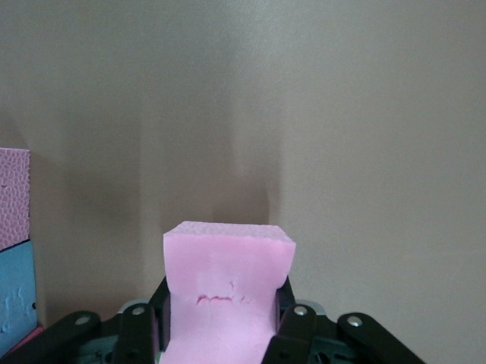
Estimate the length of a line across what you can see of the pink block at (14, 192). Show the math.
Actual size ≈ 5.9 cm
Edge pixels: (14, 149), (14, 243)
Size in pixels = 243 - 149 = 94 px
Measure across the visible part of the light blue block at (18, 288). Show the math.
Actual size ≈ 6.0 cm
Edge pixels: (18, 245), (18, 341)
Size in pixels = 341 - 245 = 96 px
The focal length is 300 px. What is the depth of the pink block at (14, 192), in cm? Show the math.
Depth = focal length * actual size / size in pixels = 300 * 5.9 / 94 = 18.8 cm
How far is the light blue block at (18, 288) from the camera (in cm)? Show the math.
Depth = focal length * actual size / size in pixels = 300 * 6.0 / 96 = 18.8 cm
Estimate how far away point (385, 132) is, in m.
0.207
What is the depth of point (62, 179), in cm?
19.3
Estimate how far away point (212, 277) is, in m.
0.135
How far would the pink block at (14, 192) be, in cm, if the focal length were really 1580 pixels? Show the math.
Depth = focal length * actual size / size in pixels = 1580 * 5.9 / 94 = 99.2 cm
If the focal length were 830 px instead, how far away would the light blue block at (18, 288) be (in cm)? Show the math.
Depth = focal length * actual size / size in pixels = 830 * 6.0 / 96 = 51.9 cm
